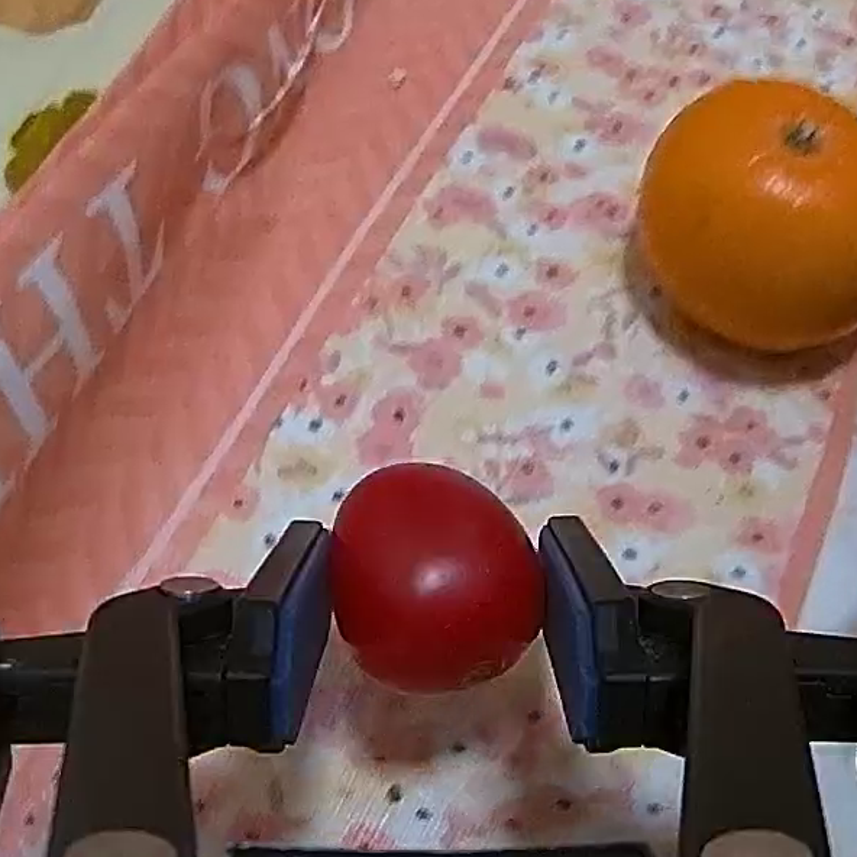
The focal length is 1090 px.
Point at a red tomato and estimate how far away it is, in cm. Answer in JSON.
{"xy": [436, 581], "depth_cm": 13.8}
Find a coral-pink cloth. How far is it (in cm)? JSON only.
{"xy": [339, 222], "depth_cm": 24.5}
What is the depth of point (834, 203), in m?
0.202
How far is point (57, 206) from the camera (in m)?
0.180
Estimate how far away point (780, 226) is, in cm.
20.2
